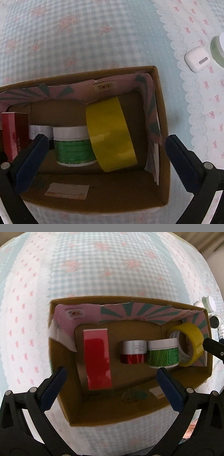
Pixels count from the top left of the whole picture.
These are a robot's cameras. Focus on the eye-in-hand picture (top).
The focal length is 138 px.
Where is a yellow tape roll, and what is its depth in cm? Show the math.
Location: (110, 134)
Edges: (90, 141), (128, 130)
Span in pixels = √((128 − 90)² + (141 − 130)²) = 40 px
Actual span ≈ 4.1 cm
Depth = focal length × actual span ÷ span in pixels = 138 × 4.1 ÷ 40 = 14.1 cm
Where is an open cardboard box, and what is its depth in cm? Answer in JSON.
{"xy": [162, 100], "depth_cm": 13.0}
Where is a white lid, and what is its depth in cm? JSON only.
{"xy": [70, 133], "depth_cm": 16.9}
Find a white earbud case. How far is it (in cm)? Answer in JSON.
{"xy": [197, 59], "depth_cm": 20.3}
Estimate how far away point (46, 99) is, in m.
0.225
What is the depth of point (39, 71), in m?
0.252
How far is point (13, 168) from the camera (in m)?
0.059
